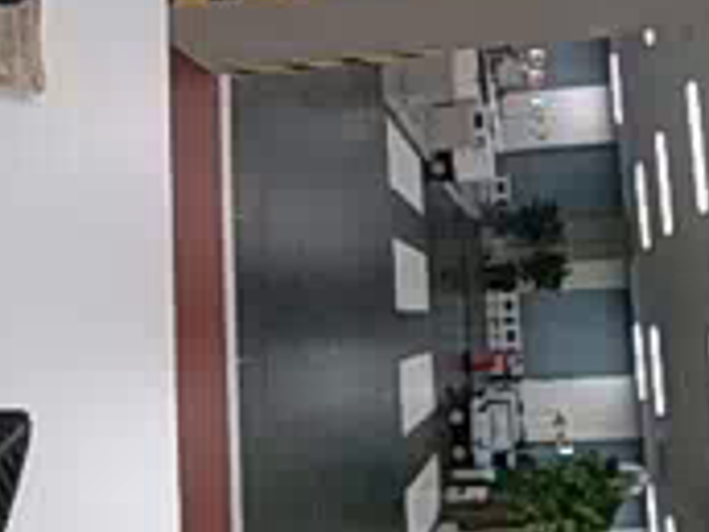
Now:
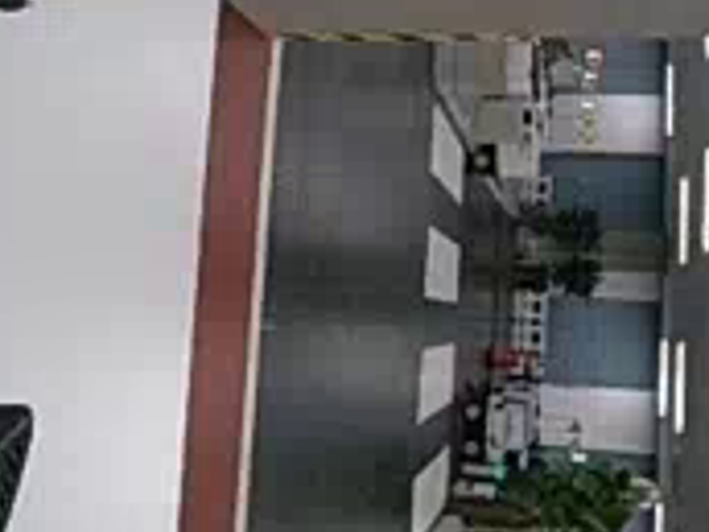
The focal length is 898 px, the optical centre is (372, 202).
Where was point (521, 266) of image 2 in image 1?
[489, 266]
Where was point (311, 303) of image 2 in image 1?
[285, 328]
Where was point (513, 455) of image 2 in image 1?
[501, 455]
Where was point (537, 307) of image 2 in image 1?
[509, 305]
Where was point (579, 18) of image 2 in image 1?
[519, 32]
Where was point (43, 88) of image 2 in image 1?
[19, 201]
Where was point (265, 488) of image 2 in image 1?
[259, 520]
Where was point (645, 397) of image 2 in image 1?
[624, 383]
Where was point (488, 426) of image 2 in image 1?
[473, 430]
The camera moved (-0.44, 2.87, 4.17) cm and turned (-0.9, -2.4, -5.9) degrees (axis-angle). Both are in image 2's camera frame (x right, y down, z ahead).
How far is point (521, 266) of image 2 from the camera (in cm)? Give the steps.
Same point in image 1: (489, 266)
Lens distortion: small
Without the rotation = (489, 266) rotated by (0.9, 2.4, 5.9) degrees = (521, 266)
Disparity in x = 521 − 521 = 0 px, too small to triangulate
Estimated depth ≈ 1286.5 cm
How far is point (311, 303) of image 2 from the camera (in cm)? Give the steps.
Same point in image 1: (285, 328)
Lens distortion: small
Without the rotation = (285, 328) rotated by (0.9, 2.4, 5.9) degrees = (311, 306)
Disparity in y = 306 − 303 = 3 px, too small to triangulate
Estimated depth ≈ 377.9 cm
